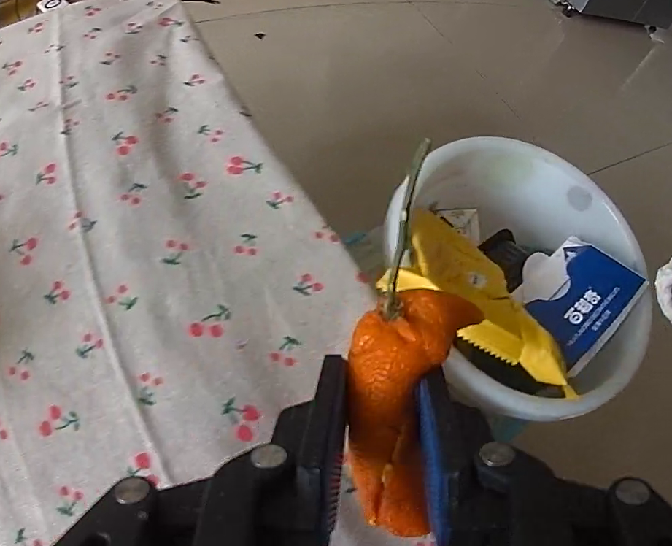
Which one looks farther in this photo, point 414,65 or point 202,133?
point 414,65

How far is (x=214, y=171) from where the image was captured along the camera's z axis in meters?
0.222

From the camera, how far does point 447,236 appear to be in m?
0.276

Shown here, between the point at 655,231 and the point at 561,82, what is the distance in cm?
43.8

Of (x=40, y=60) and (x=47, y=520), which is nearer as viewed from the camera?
(x=47, y=520)

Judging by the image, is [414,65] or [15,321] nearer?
[15,321]

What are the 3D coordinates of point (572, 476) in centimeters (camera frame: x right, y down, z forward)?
(31.2, 28.1, 50.1)

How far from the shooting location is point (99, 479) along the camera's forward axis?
14.3cm

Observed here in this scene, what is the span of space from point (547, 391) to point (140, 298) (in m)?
0.209

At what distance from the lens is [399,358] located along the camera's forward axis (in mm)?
110

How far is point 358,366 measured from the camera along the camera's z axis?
11.3cm

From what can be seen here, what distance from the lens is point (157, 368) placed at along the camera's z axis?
0.167m

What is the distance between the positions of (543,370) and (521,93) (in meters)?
0.839

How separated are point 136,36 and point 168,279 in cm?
18.8

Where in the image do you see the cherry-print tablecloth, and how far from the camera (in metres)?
(57,209), 0.188 metres

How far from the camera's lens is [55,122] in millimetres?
208

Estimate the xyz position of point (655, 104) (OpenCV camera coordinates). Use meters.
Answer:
(0.965, -0.513, 1.043)

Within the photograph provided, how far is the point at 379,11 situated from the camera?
35.20 inches
